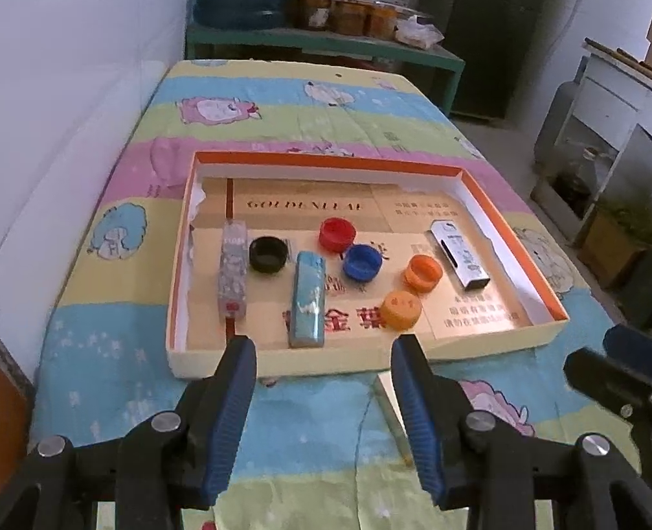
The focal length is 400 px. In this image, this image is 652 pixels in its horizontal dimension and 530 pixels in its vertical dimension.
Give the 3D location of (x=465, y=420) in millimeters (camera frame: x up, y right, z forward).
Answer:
(-34, 30, 78)

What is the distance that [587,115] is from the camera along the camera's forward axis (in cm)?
121.0

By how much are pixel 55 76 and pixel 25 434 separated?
9.91 inches

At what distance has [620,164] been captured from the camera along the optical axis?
109.9 cm

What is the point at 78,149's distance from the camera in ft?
0.948

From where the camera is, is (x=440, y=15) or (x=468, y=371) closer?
(x=468, y=371)

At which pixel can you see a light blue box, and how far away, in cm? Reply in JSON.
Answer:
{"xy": [307, 302], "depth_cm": 27.5}

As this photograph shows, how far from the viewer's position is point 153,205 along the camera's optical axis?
34.4 centimetres

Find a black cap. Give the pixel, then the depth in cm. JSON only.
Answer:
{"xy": [267, 253], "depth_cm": 31.0}

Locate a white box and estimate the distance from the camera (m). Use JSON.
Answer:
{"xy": [462, 255], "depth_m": 0.342}

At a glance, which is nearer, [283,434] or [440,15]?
[283,434]

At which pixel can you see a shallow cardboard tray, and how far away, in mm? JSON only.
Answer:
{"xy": [201, 359], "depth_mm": 215}

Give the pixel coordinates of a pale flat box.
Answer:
(392,402)

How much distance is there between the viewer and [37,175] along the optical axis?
22.0 centimetres

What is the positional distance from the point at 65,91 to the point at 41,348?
0.652 feet

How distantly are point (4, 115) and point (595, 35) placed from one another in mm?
2403

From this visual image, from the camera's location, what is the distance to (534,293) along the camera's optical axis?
12.58 inches

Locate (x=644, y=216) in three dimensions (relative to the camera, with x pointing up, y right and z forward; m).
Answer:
(0.162, 1.187, 1.123)

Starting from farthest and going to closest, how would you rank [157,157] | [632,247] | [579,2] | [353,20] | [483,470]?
[579,2]
[632,247]
[353,20]
[157,157]
[483,470]

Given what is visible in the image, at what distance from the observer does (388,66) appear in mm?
2009

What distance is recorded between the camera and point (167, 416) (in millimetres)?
79

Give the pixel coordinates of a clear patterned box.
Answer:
(233,269)

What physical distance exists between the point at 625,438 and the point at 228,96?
65.4 centimetres
